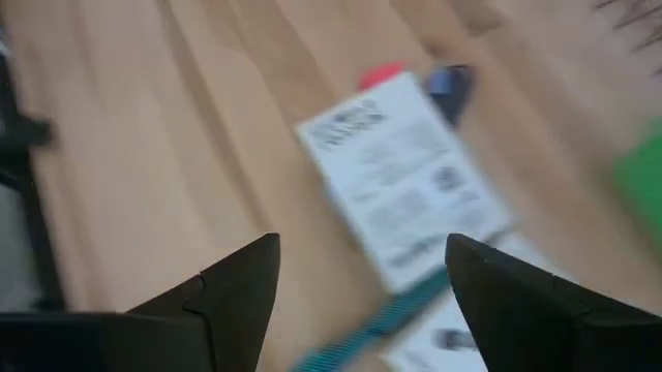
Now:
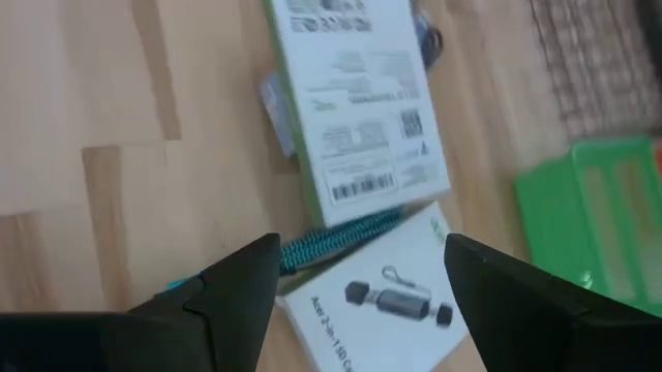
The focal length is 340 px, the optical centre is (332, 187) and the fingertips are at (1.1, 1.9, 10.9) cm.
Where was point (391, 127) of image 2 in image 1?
[428, 190]
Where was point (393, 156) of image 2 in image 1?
[438, 214]
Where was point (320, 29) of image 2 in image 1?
[342, 139]
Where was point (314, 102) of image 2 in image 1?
[354, 198]
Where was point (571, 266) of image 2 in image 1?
out of view
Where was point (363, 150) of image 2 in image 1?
[409, 220]
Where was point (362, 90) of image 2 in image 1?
[392, 171]
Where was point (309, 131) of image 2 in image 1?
[358, 222]
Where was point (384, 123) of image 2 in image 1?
[420, 189]
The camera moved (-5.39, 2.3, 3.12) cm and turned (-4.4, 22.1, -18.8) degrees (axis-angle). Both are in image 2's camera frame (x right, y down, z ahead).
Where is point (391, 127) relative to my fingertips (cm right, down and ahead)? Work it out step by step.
Same point in image 1: (428, 190)
Lens distortion: small
With the camera's turn undone = (428, 190) rotated by (4.4, -22.1, 18.8) degrees = (295, 173)
Disparity in x = 295 - 391 = -96 px
Pixels from centre = 295 - 332 = -37 px
Depth = (focal length * move right - pixels from centre * move ahead) / disparity = (340 * (-5.39) - (-37) * 3.12) / (-96) = (-1832.6 - (-115.44)) / (-96) = -1717.16 / (-96) = 17.9 cm
Right of the camera = (x - centre x) * depth / focal length = (391 - 332) * 17.9 / 340 = 3.1 cm
Down from the camera = (y - centre y) * depth / focal length = (127 - 187) * 17.9 / 340 = -3.2 cm
Offset = (right, down, depth) - fingertips = (3.1, -3.2, 17.9) - (1.1, 1.9, 10.9) = (2.0, -5.1, 7.0) cm
Between the fingers? no
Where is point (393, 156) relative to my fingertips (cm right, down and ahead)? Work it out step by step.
Same point in image 1: (438, 214)
Lens distortion: small
With the camera's turn undone = (438, 214) rotated by (4.4, -22.1, 18.8) degrees = (296, 198)
Disparity in x = 296 - 393 = -97 px
Pixels from centre = 296 - 332 = -36 px
Depth = (focal length * move right - pixels from centre * move ahead) / disparity = (340 * (-5.39) - (-36) * 3.12) / (-97) = (-1832.6 - (-112.32)) / (-97) = -1720.28 / (-97) = 17.7 cm
Right of the camera = (x - centre x) * depth / focal length = (393 - 332) * 17.7 / 340 = 3.2 cm
Down from the camera = (y - centre y) * depth / focal length = (156 - 187) * 17.7 / 340 = -1.6 cm
Offset = (right, down, depth) - fingertips = (3.2, -1.6, 17.7) - (1.1, 1.9, 10.9) = (2.1, -3.5, 6.8) cm
Between the fingers? no
